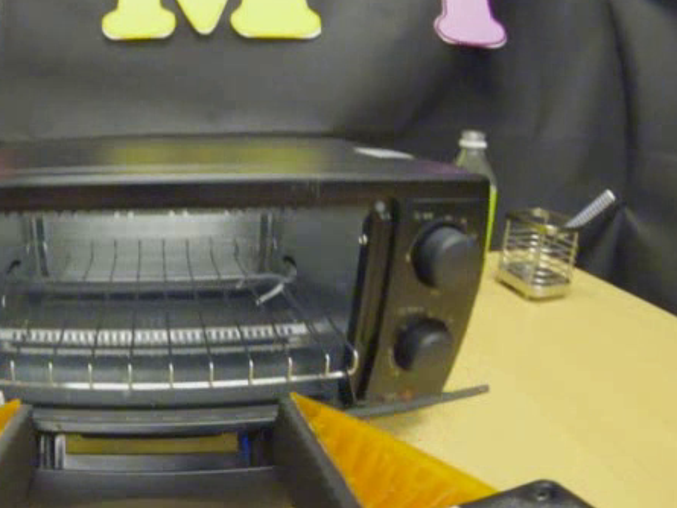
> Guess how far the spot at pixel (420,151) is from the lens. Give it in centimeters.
The depth is 83.2 cm.
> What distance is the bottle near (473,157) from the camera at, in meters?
It's about 0.497 m away.
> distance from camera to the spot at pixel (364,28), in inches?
29.1 in from the camera.
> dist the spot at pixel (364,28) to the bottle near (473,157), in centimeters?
Around 40.0 cm, point to point.
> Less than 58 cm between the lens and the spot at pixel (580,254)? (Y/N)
N
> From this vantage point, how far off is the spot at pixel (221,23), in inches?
I'd estimate 26.2 in.
